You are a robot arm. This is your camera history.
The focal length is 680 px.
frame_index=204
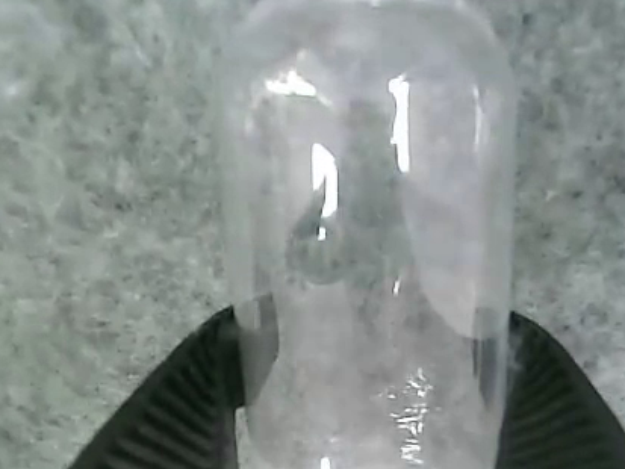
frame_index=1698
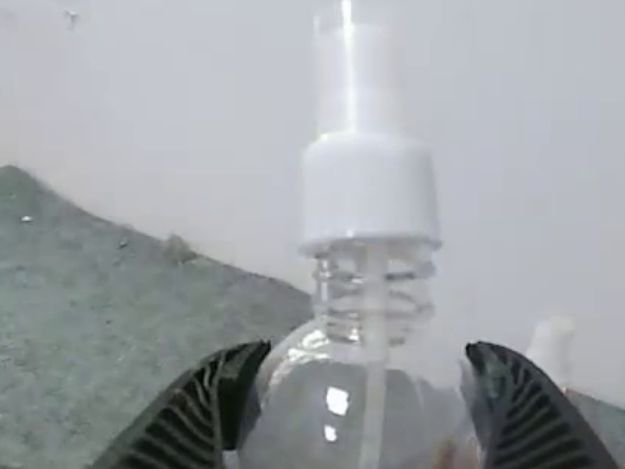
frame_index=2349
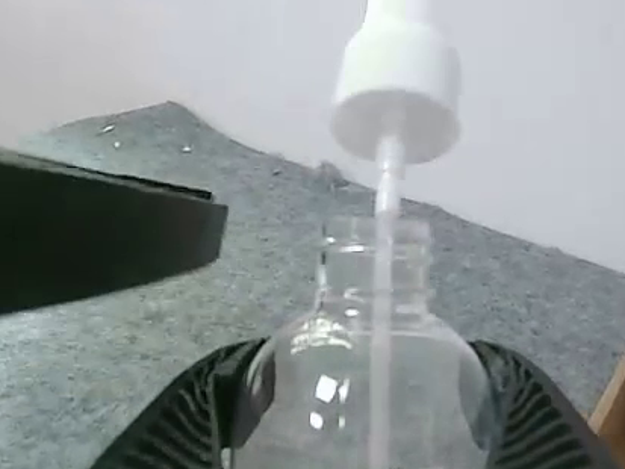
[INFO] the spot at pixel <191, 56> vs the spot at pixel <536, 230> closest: the spot at pixel <536, 230>
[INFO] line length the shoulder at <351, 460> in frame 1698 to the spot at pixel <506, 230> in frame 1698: 40 centimeters
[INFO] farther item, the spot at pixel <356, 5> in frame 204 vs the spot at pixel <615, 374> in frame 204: the spot at pixel <615, 374> in frame 204
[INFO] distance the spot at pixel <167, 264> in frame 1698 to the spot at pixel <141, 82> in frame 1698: 16 centimeters
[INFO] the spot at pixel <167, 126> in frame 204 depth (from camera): 12 centimeters
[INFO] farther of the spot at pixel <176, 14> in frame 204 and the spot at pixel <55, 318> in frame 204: the spot at pixel <55, 318> in frame 204
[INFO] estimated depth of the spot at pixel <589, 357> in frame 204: 13 centimeters
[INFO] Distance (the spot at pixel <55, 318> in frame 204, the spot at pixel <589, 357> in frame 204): 10 centimeters
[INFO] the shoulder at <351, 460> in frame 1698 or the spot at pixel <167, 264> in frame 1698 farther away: the spot at pixel <167, 264> in frame 1698
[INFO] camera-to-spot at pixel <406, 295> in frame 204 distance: 12 centimeters
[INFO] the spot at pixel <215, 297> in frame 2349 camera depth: 44 centimeters
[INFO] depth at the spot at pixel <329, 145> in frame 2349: 63 centimeters
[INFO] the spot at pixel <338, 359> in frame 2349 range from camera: 10 centimeters
